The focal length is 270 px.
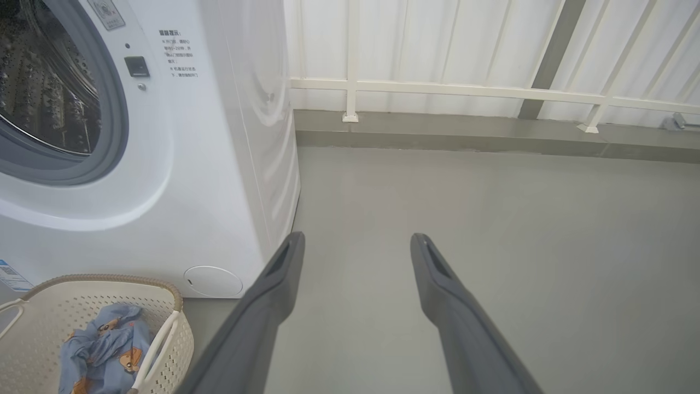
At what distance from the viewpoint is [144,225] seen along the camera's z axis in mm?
426

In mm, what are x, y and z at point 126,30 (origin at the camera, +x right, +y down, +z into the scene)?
(-235, -199, 276)

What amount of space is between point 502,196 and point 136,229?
98.9 cm

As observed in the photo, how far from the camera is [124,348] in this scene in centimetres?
40.1

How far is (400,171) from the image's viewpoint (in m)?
1.021

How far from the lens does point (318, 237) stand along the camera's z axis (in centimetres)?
74.3

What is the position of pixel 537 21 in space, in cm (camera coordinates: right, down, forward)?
(76.4, -79.2, 104.2)

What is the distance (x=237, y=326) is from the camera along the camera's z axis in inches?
2.56

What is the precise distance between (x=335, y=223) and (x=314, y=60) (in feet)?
2.527

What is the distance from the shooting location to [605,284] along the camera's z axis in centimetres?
63.5

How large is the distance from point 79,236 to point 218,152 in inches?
12.67

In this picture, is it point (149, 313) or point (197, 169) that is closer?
point (197, 169)

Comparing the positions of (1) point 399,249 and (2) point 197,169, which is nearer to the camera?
(2) point 197,169

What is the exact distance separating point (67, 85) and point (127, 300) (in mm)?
495

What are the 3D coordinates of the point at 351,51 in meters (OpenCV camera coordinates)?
(0.017, -0.654, 1.052)

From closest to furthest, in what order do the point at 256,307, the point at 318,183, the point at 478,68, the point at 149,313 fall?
the point at 256,307 < the point at 149,313 < the point at 318,183 < the point at 478,68

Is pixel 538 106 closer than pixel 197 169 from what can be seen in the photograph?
No

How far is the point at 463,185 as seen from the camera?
0.950 metres

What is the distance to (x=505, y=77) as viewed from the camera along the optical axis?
3.858 feet

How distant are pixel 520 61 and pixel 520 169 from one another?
503 mm

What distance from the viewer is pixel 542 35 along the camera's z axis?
1.075 meters

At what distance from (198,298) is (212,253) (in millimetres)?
184

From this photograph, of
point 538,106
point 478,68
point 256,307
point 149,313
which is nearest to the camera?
point 256,307
